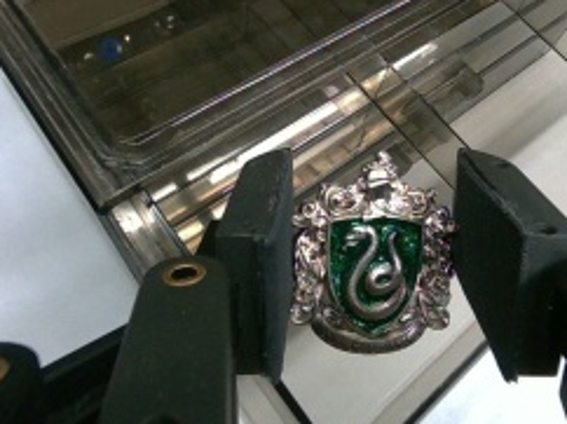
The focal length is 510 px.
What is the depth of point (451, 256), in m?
0.09
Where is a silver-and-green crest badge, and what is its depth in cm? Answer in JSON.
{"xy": [373, 242], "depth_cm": 8.5}
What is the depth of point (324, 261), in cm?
8.6
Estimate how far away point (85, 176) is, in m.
0.10
